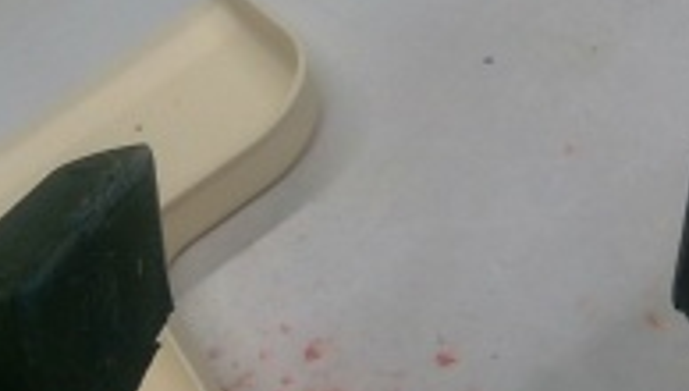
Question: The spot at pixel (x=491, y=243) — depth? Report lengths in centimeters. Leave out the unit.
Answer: 18.4

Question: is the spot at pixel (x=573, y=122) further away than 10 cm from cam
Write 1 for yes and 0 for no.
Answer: 1

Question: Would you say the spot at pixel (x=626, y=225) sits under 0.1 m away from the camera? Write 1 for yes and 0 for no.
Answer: 0

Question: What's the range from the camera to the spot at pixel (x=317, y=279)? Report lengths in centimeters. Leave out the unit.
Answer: 19.3

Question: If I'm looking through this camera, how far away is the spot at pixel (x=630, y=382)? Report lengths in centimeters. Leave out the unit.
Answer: 15.1

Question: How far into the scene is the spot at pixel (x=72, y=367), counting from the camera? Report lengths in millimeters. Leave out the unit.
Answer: 77

